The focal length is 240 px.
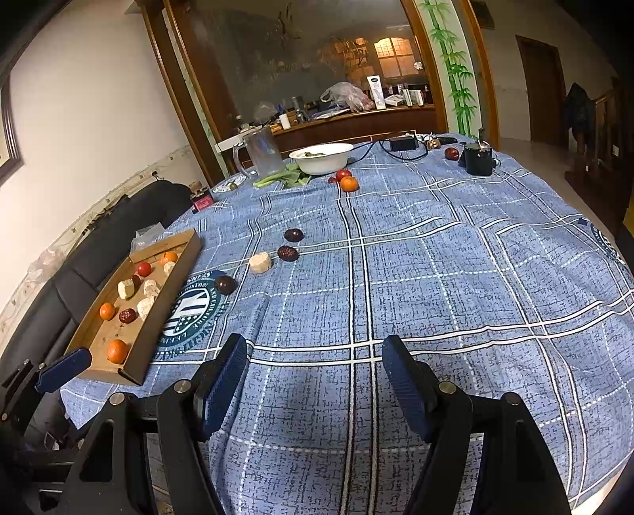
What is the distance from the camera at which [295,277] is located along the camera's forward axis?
0.284m

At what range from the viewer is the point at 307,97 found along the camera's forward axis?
42.44 inches

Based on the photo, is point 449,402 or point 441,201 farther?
point 441,201

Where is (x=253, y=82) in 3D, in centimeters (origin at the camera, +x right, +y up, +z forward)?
(-36.1, 115.2, 110.4)

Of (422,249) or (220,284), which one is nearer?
(422,249)

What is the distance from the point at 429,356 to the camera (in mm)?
160

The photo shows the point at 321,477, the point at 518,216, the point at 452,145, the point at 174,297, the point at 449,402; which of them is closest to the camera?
the point at 449,402

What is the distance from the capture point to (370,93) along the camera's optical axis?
0.851m

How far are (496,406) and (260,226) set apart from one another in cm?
41.0

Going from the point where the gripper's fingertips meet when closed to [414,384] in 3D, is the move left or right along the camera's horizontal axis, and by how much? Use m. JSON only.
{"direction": "right", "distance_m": 0.034}

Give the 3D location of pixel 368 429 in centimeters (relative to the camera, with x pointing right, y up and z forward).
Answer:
(3.7, -10.3, 13.3)

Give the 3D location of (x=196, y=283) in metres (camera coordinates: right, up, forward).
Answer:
(-0.175, -0.015, 0.339)

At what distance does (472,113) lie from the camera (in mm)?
785

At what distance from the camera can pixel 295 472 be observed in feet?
0.379

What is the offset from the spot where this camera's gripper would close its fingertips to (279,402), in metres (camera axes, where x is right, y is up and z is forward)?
(-0.027, -0.062, 0.037)

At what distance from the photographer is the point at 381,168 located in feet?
1.552

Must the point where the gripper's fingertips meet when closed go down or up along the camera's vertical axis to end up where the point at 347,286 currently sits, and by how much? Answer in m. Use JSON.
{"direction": "up", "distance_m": 0.023}

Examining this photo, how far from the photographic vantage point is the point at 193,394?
0.229 feet

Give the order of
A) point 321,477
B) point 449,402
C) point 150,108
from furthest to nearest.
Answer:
point 150,108 > point 321,477 > point 449,402

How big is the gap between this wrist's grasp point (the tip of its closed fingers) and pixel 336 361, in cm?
6.8

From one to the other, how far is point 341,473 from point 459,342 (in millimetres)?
128

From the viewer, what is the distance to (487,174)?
34.6 cm

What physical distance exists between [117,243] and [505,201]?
1.517m

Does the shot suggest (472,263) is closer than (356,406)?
No

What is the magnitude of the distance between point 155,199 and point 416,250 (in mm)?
1482

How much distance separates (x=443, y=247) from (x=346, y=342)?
156mm

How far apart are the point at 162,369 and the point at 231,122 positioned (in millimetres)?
1569
